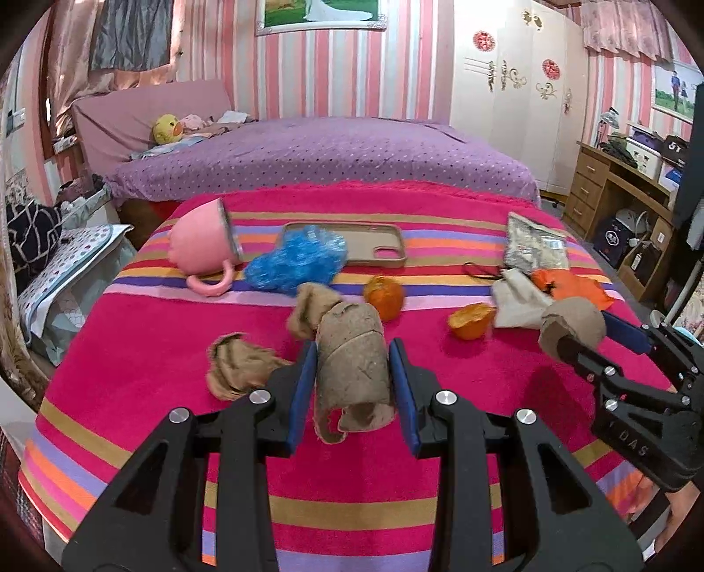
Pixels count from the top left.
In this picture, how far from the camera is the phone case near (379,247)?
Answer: Roughly 32.2cm
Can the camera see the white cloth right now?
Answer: Yes
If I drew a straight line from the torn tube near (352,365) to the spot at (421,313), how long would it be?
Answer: Roughly 15.1cm
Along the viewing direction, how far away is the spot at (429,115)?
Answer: Roughly 243.6cm
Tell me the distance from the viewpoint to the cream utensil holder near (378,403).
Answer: Not in frame
